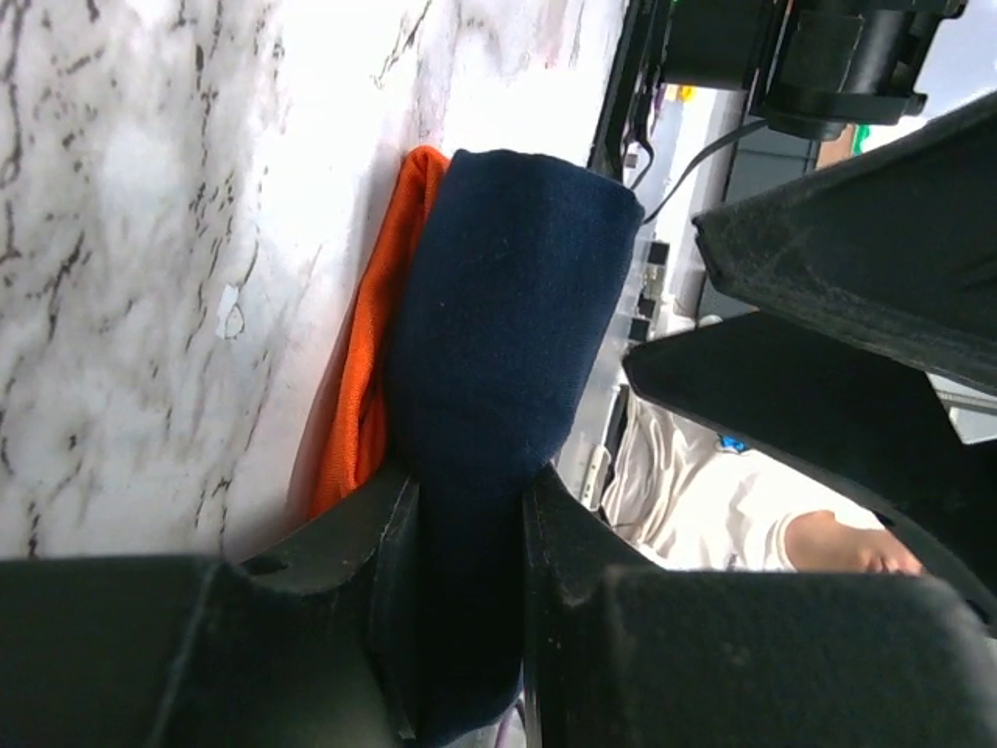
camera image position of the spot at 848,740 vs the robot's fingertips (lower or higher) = Lower
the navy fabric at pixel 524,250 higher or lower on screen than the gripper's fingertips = Higher
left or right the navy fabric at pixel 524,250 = Right
